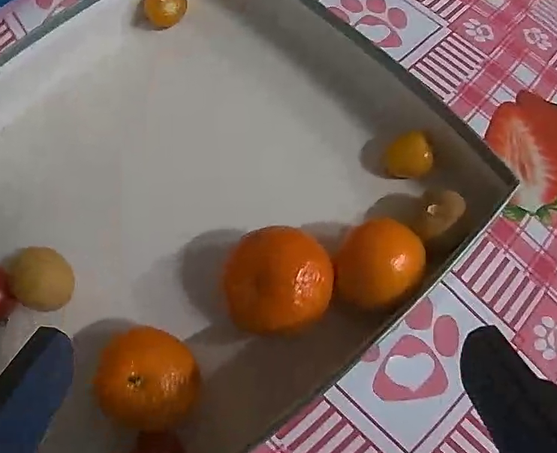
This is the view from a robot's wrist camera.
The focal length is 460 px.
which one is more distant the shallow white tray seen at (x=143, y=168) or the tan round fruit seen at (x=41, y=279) The shallow white tray is the more distant one.
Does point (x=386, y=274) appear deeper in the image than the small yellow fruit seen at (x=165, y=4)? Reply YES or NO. NO.
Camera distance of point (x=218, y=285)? Its depth is about 18.6 cm.
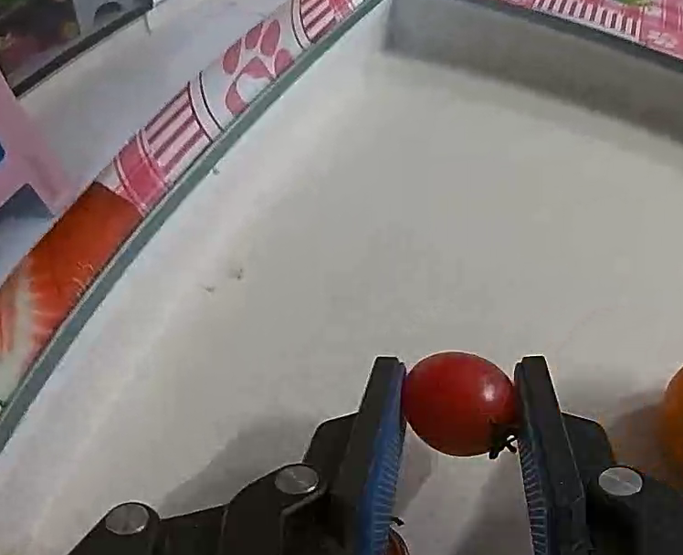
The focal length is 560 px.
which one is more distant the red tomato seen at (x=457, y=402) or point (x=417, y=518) Point (x=417, y=518) is the more distant one.
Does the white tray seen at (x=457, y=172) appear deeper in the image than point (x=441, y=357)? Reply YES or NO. YES.
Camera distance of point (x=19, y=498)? Its depth is about 12.5 cm.
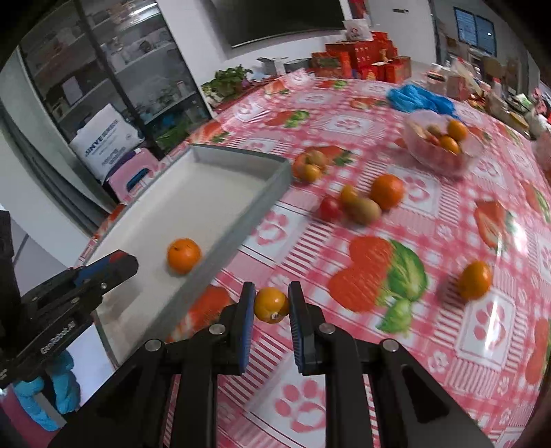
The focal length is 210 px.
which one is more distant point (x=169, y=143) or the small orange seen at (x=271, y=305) Point (x=169, y=143) is the more distant one.
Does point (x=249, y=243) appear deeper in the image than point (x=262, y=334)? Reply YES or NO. YES.
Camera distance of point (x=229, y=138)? Its depth is about 39.0 cm.
